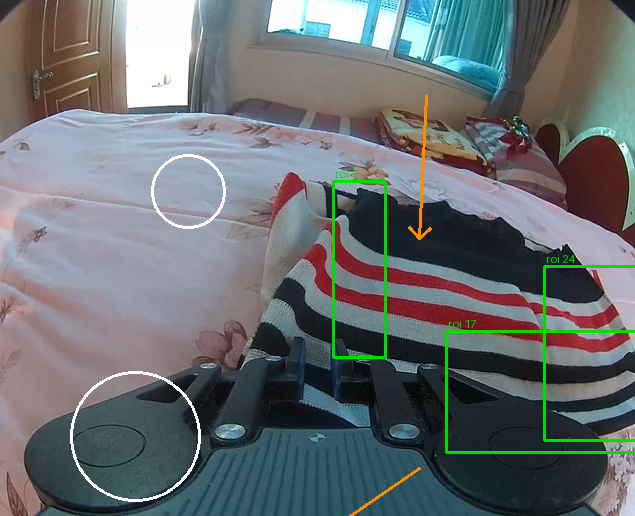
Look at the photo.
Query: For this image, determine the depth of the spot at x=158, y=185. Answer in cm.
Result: 30.4
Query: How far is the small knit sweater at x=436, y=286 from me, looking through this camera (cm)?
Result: 22.5
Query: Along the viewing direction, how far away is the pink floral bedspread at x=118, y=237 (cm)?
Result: 23.6
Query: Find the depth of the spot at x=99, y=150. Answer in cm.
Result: 35.4
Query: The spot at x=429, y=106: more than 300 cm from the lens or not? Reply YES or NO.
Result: NO.
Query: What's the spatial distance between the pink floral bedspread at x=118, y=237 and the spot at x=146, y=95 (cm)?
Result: 366.7
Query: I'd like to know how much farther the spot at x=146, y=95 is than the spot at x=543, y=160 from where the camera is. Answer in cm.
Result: 151.7
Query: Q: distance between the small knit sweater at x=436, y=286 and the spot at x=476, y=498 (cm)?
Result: 20.2
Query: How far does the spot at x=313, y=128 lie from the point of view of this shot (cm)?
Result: 139.1
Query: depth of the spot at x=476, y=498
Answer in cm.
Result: 3.7
